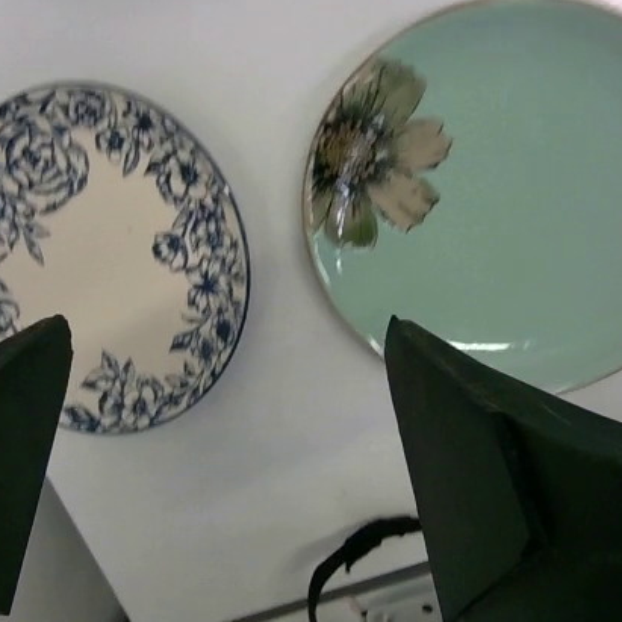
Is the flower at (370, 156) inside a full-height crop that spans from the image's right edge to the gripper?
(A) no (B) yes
(B) yes
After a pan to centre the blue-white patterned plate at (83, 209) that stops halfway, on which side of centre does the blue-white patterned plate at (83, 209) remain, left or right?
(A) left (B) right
(A) left
